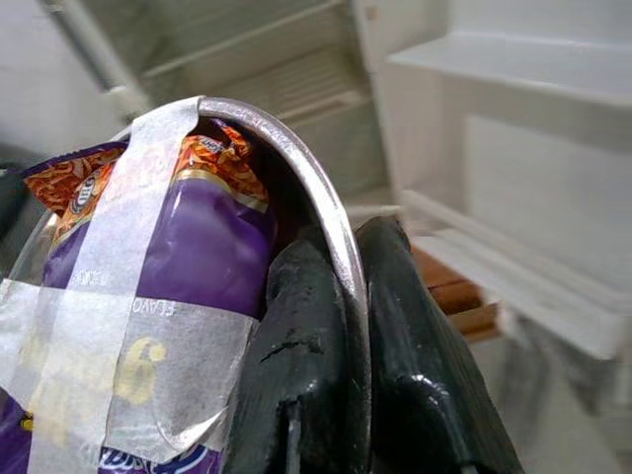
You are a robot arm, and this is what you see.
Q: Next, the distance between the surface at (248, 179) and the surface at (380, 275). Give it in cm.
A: The distance is about 5.9 cm.
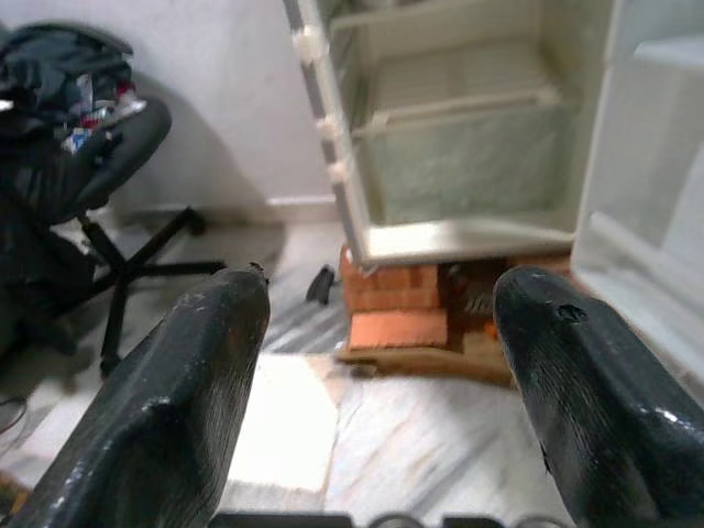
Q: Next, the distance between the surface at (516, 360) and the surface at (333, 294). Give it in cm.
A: The distance is about 107.8 cm.
